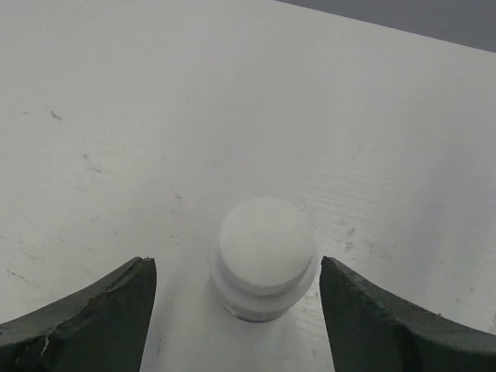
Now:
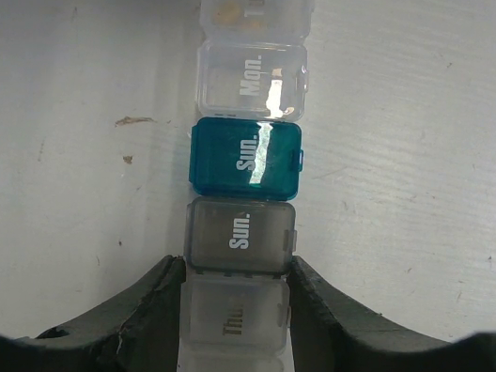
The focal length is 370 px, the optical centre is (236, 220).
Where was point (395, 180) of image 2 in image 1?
out of view
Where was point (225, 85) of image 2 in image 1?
out of view
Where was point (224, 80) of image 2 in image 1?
out of view
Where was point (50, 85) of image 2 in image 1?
out of view
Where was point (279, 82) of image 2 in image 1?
out of view
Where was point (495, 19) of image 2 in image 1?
out of view
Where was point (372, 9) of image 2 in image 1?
out of view
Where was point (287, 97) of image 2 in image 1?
out of view
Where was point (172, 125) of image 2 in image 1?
out of view
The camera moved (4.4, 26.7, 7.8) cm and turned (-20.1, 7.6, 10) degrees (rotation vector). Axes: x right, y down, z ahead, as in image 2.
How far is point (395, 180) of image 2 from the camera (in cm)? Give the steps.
Match in image 1: out of view, so can't triangulate
Depth by eye: about 15.7 cm
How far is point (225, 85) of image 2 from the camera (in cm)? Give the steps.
Match in image 1: out of view, so can't triangulate
Depth by eye: about 13.4 cm
